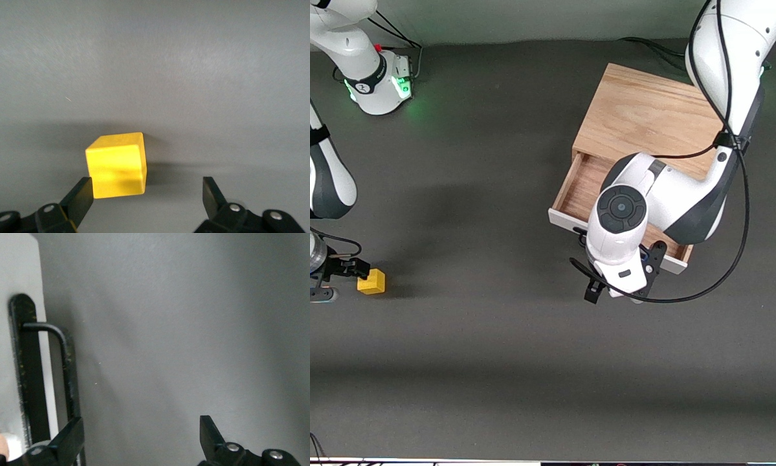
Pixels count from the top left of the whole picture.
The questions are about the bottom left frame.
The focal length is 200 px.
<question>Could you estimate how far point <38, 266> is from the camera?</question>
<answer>18.8 cm</answer>
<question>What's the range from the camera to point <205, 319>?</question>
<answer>29.7 cm</answer>
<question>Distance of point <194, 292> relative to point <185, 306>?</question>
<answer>2.4 cm</answer>
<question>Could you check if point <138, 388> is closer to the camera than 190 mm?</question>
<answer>no</answer>
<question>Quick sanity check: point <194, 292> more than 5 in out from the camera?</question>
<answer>yes</answer>
